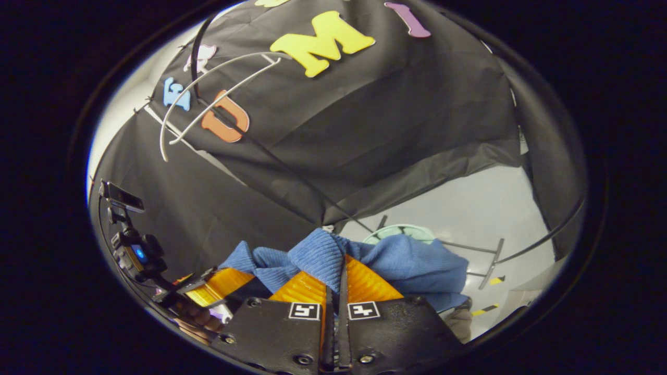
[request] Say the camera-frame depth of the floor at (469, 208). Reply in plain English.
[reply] Estimated at 0.762 m.
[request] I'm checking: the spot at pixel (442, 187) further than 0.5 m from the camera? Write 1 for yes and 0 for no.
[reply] 1
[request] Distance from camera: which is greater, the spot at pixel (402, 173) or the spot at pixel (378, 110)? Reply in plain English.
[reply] The spot at pixel (402, 173) is the more distant one.
